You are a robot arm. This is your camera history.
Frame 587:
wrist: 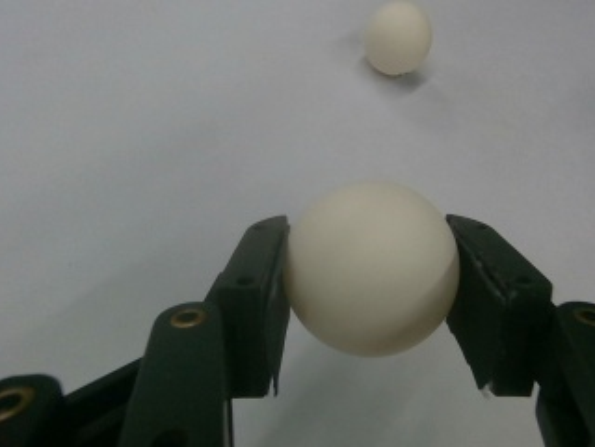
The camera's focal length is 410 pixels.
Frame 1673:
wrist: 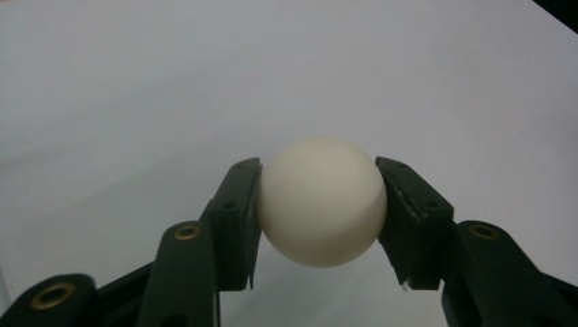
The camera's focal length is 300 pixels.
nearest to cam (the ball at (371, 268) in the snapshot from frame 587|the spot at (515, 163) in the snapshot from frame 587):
ball at (371, 268) in the snapshot from frame 587
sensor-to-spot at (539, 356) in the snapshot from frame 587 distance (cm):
6.0
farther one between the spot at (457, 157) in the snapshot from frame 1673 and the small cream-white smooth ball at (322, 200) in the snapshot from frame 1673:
spot at (457, 157) in the snapshot from frame 1673
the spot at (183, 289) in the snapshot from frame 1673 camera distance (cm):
5.5
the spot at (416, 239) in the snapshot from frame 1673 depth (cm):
6.2
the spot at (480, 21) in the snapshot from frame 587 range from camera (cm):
29.5
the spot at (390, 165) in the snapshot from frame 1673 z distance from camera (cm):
8.2
